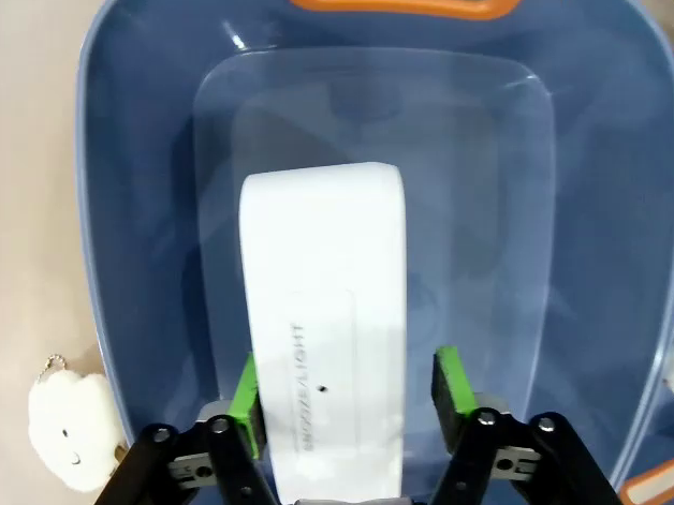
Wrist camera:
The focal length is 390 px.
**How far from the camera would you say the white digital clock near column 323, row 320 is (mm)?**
About 110 millimeters.

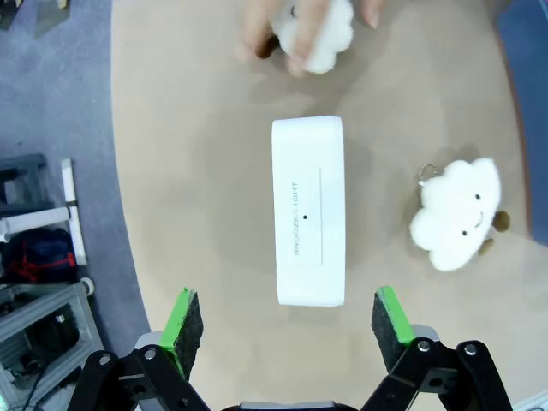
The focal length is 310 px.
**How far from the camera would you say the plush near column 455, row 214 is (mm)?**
About 219 millimeters.

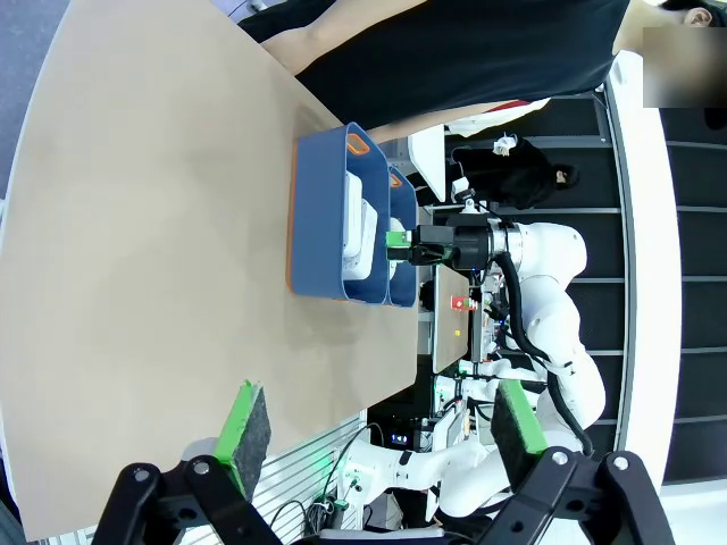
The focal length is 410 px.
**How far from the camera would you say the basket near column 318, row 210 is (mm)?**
About 587 millimeters.

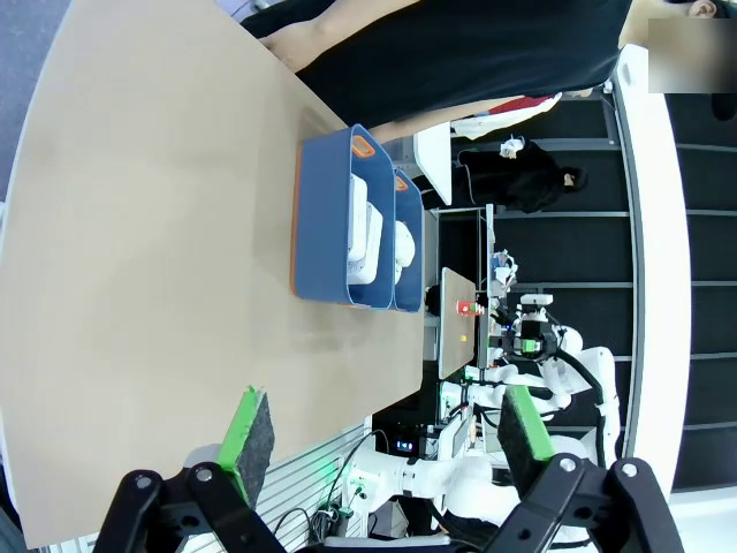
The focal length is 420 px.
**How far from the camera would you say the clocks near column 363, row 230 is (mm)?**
About 637 millimeters.

